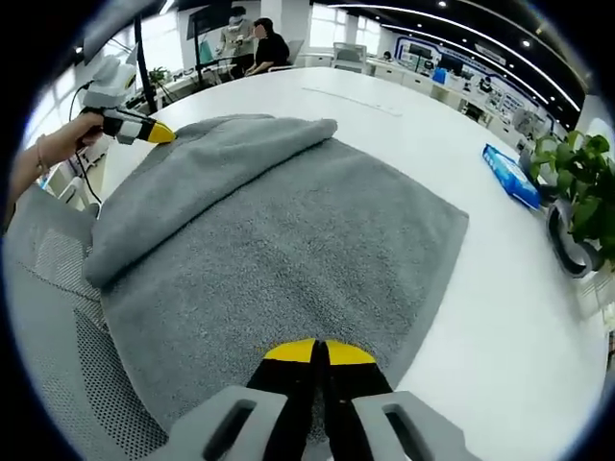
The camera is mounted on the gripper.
1. So is the spot at pixel column 190, row 172 further from the camera than 40 cm, would you say?
(a) Yes (b) No
b
2. So is the spot at pixel column 450, row 218 further from the camera than 9 cm, would you say?
(a) No (b) Yes
b
3. So is the spot at pixel column 249, row 328 further from the camera than 30 cm, would you say?
(a) No (b) Yes
a
4. So is the spot at pixel column 307, row 162 further from the camera than 40 cm, would you say?
(a) No (b) Yes
a
5. So is the spot at pixel column 469, row 369 further from the camera than 22 cm, would you say?
(a) Yes (b) No
b
6. So is the spot at pixel column 359, row 366 further from the camera than 20 cm, would you say?
(a) No (b) Yes
a
7. Tell me the distance between the spot at pixel column 450, row 218 and the spot at pixel column 359, row 366.
(a) 19.0 cm (b) 11.0 cm
a
